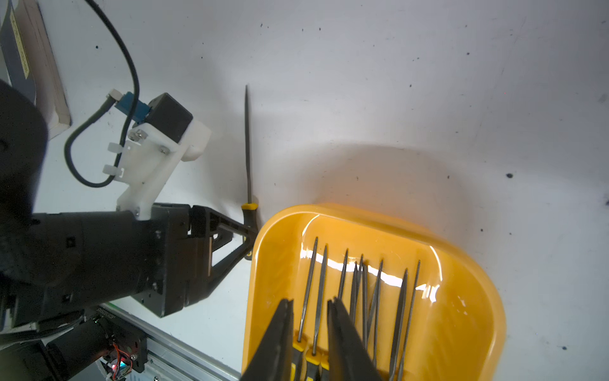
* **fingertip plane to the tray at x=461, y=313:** 38mm
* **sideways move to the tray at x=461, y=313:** Right: 111mm
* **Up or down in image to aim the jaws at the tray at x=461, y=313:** Down
